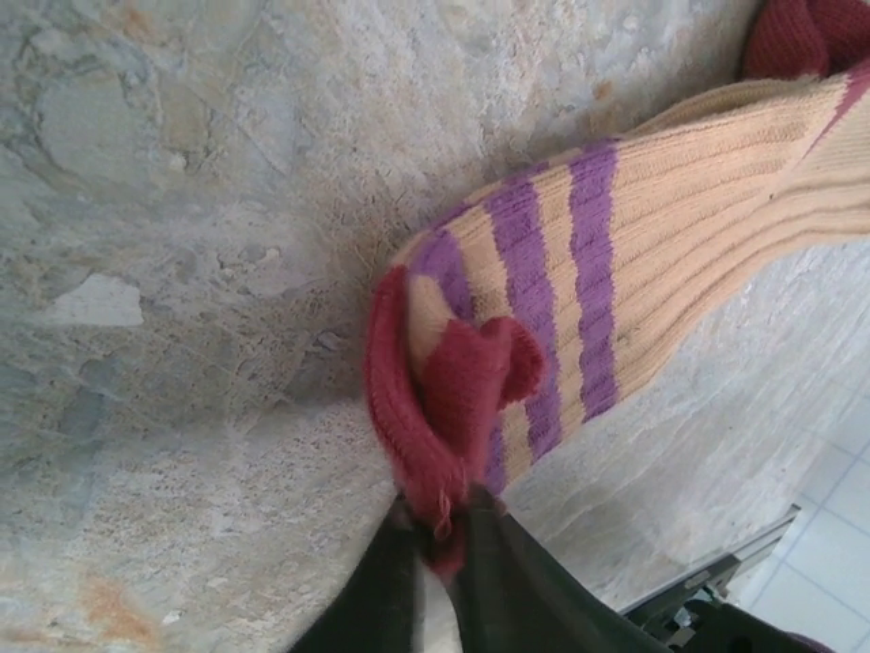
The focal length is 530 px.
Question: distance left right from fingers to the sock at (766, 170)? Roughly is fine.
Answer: From here, 0.09m to the right.

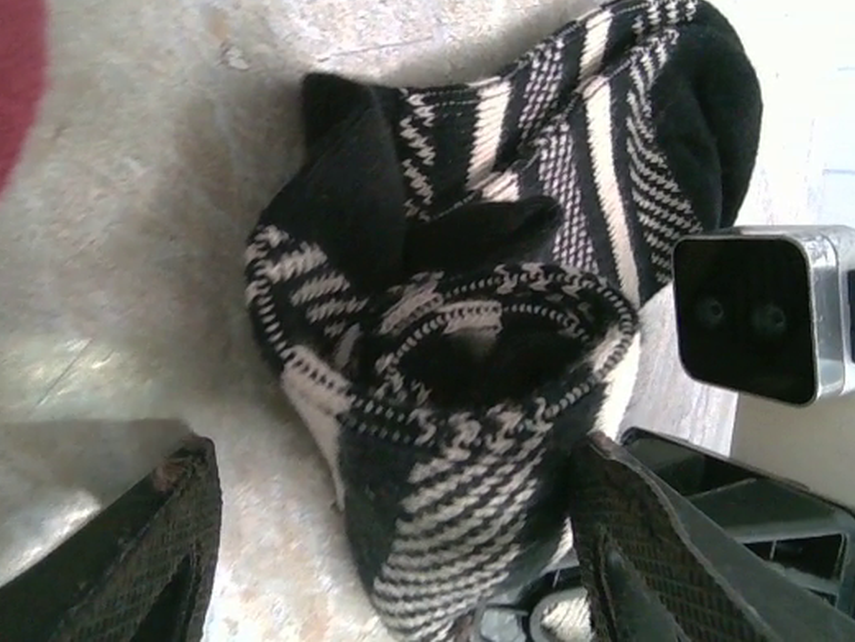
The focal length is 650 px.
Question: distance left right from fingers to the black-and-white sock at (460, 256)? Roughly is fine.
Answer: From here, 0.01m to the right.

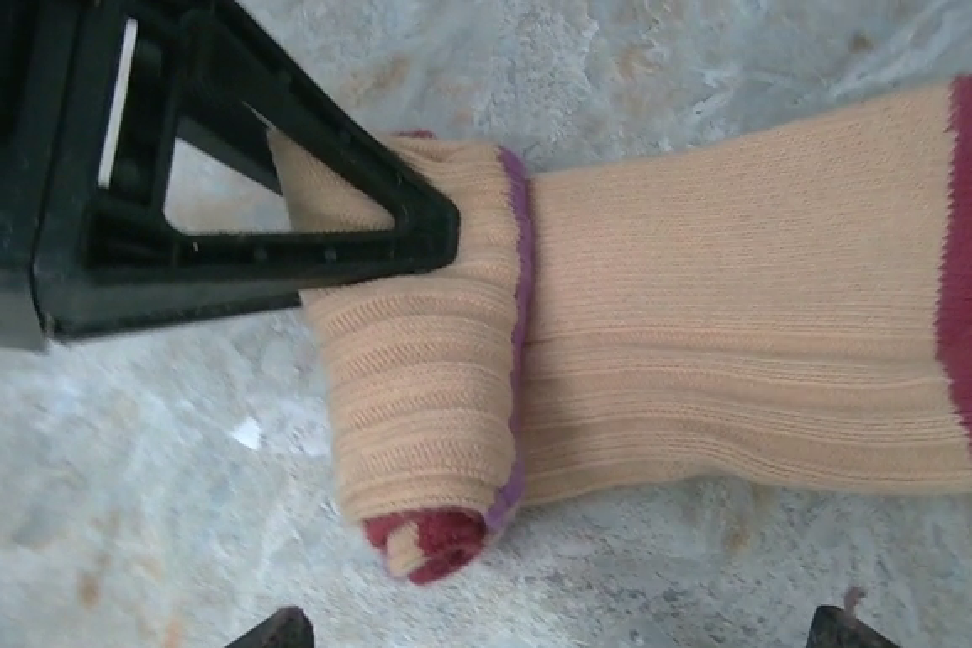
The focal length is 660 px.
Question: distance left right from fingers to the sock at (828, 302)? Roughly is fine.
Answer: From here, 0.05m to the right.

